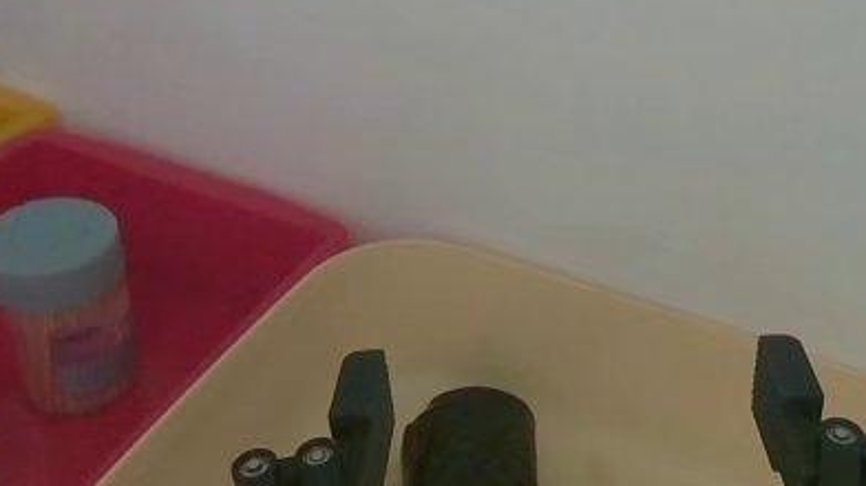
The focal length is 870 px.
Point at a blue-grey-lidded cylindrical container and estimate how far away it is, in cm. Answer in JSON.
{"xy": [49, 252], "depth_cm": 32.9}
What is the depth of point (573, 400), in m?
0.39
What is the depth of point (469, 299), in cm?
38.3
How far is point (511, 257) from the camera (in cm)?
38.7
